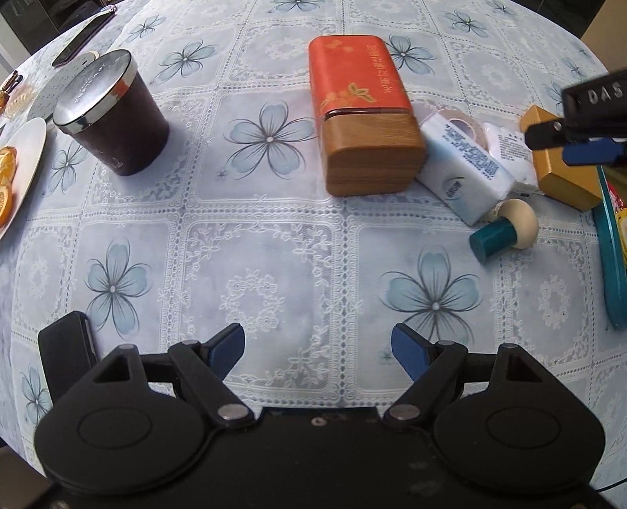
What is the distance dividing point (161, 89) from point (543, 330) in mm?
449

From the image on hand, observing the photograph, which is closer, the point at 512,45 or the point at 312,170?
the point at 312,170

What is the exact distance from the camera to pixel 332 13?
284mm

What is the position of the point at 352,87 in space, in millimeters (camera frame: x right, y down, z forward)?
(21, -111, 167)

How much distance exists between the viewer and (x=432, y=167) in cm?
19.0

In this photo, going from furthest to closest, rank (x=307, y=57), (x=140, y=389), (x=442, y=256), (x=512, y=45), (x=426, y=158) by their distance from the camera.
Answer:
(x=512, y=45), (x=307, y=57), (x=442, y=256), (x=426, y=158), (x=140, y=389)

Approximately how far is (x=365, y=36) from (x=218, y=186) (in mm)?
174

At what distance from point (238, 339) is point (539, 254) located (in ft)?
0.816

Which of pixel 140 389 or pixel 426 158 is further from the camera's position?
pixel 426 158

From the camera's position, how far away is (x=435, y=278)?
0.664 feet

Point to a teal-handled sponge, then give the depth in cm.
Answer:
(506, 231), 18.4 cm

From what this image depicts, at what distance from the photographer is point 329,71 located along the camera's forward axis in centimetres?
17.1

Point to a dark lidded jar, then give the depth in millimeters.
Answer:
(110, 114), 151 millimeters

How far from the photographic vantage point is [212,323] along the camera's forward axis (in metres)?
0.195

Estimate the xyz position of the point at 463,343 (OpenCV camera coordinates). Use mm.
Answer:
(106, 63, 191)

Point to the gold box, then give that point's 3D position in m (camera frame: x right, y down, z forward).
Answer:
(560, 184), at (0.223, -0.068, 0.195)

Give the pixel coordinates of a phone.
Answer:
[82,39]

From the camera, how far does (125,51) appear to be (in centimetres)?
14.8

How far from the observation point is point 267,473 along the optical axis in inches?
1.67

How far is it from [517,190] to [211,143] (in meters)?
0.270

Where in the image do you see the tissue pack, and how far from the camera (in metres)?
(463,165), 0.167 metres

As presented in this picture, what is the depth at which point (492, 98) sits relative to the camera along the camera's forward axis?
25.0 cm
